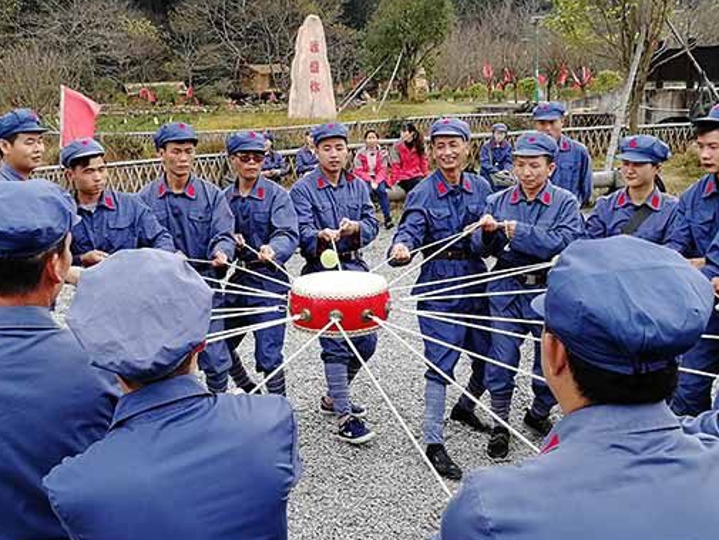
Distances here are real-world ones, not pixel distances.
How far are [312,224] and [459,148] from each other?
1.12m

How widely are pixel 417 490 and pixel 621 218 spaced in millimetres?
2389

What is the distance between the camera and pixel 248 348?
6467 mm

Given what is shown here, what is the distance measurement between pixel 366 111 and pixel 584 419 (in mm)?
24824

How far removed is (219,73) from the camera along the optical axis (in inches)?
1420

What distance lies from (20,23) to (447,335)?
3897 centimetres

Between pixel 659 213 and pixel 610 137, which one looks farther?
pixel 610 137

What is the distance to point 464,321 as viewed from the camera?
4604mm

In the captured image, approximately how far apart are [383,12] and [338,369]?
91.9 feet

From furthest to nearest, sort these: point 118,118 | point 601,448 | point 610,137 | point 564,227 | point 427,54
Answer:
point 427,54
point 118,118
point 610,137
point 564,227
point 601,448

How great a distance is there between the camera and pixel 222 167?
14317 mm

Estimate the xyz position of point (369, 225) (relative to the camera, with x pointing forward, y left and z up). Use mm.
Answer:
(5038, -62, 308)

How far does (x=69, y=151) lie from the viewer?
4.31 m

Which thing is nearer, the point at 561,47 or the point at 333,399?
the point at 333,399

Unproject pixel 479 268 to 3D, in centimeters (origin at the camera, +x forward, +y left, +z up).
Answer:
(471, -75, 1)

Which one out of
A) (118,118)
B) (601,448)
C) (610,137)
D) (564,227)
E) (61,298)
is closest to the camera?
(601,448)

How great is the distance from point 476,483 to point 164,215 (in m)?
3.88

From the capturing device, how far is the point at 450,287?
448cm

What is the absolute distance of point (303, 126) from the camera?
19120mm

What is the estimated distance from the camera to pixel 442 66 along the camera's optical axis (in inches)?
1419

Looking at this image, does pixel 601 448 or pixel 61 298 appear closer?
pixel 601 448

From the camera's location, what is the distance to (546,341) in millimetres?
1487

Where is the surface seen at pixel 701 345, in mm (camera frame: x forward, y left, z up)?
(4064, -1809, -400)
